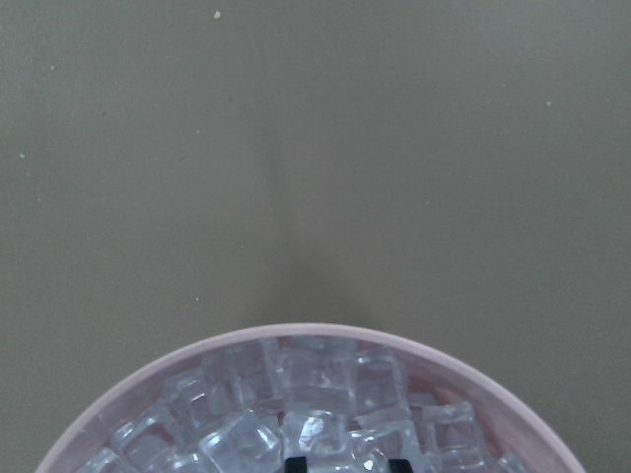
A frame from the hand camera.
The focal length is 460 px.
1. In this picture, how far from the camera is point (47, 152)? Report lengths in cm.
24.4
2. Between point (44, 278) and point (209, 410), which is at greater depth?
point (44, 278)
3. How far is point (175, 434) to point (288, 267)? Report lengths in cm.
9.7
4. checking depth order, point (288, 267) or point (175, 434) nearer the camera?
point (175, 434)
